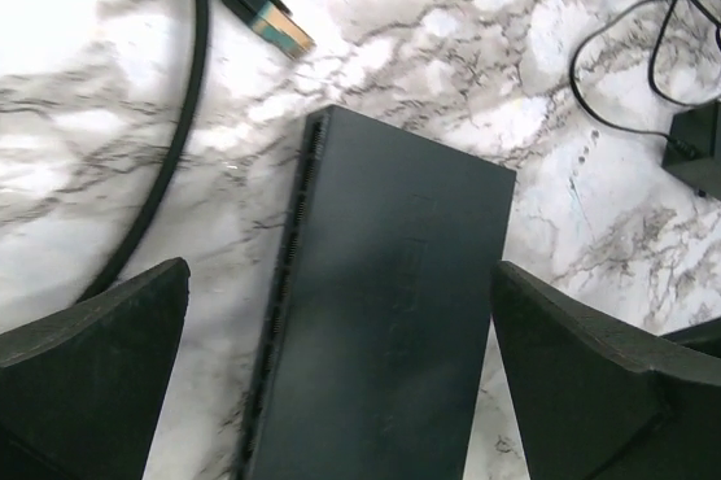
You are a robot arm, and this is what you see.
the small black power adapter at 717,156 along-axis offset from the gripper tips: 0.143 metres
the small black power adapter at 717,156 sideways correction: 0.227 metres right
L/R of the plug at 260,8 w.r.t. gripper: left
